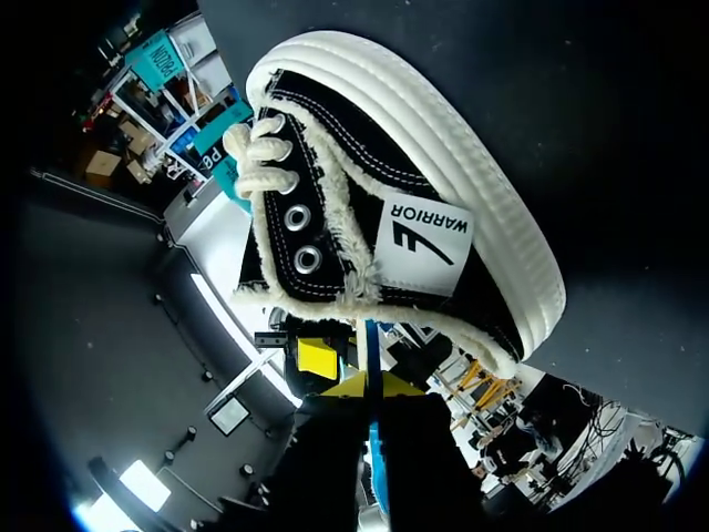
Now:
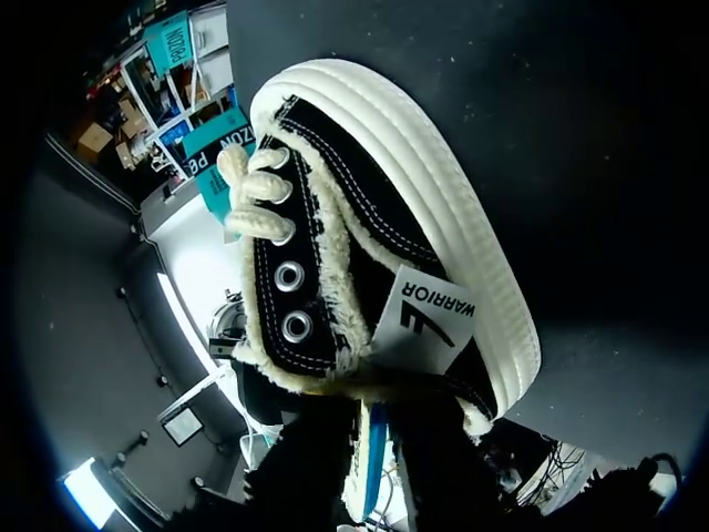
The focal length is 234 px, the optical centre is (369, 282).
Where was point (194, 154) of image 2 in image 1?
[206, 151]
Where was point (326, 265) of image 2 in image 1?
[329, 202]
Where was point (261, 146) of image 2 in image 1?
[260, 118]
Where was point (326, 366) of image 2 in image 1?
[336, 291]
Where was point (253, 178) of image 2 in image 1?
[256, 145]
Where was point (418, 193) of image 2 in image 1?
[402, 126]
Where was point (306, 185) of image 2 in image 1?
[303, 140]
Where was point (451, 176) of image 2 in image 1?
[433, 109]
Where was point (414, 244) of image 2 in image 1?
[404, 173]
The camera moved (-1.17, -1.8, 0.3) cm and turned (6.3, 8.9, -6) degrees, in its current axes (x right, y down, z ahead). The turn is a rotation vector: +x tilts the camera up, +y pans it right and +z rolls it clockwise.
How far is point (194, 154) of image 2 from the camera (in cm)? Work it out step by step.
Match in image 1: (206, 151)
Lens distortion: too large to triangulate
Depth ≈ 30.9 cm
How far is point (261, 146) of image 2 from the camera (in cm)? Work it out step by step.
Match in image 1: (260, 118)
Lens distortion: too large to triangulate
Depth ≈ 8.9 cm
